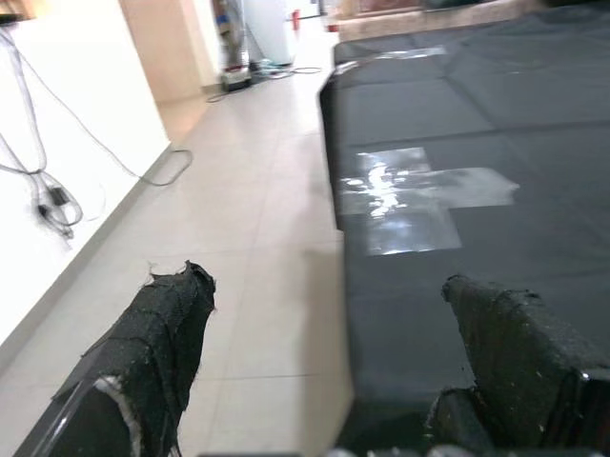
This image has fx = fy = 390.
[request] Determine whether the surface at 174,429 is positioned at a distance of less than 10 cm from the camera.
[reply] Yes
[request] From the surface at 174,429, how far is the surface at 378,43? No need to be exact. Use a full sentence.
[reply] The surface at 378,43 lies at a distance from the surface at 174,429 of about 81 cm.
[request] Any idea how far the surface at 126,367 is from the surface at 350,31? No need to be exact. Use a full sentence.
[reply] The actual distance between the surface at 126,367 and the surface at 350,31 is close to 122 cm.
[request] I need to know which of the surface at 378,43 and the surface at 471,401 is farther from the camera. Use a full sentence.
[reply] Checking the surface at 378,43 against the surface at 471,401, the farther from the camera turns out to be the surface at 378,43.
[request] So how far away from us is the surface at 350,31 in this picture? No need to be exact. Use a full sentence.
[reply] The distance from the camera to the surface at 350,31 comes out to 112 cm.
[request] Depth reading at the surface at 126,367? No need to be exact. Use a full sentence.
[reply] The distance from the camera to the surface at 126,367 comes out to 6 cm.
